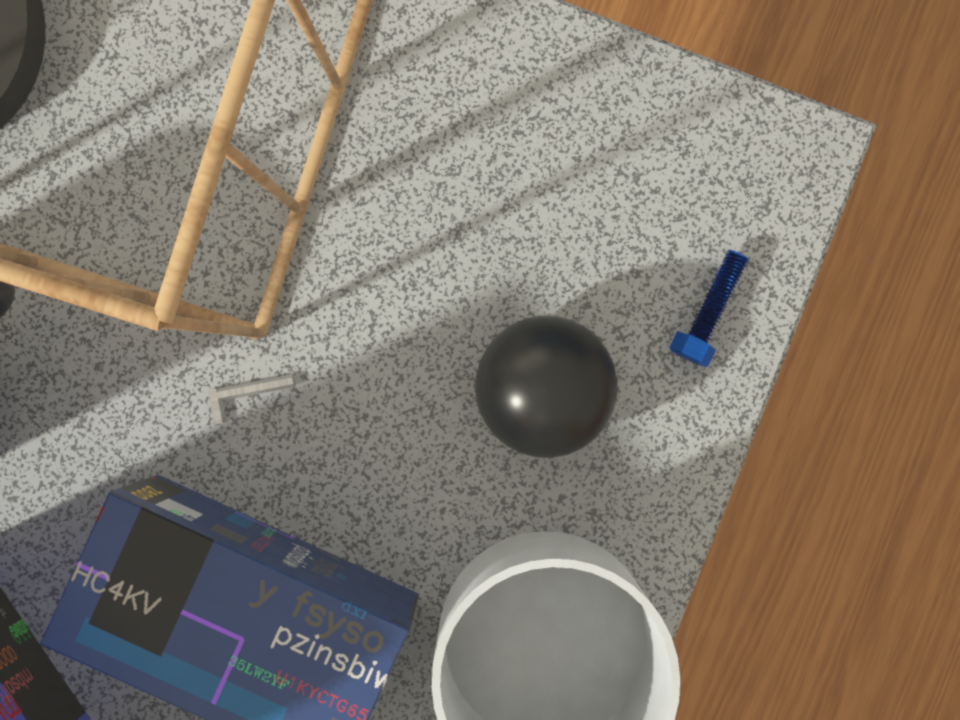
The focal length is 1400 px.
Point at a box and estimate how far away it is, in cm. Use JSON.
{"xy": [227, 612], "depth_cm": 50.7}
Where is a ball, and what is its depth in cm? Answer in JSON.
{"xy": [546, 386], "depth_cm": 52.9}
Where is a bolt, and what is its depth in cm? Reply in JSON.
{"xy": [710, 312], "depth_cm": 57.4}
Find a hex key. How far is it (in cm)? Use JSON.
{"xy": [243, 392], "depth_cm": 58.1}
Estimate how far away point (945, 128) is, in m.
1.443
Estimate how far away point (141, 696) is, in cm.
58.6
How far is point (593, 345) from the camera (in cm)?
54.2
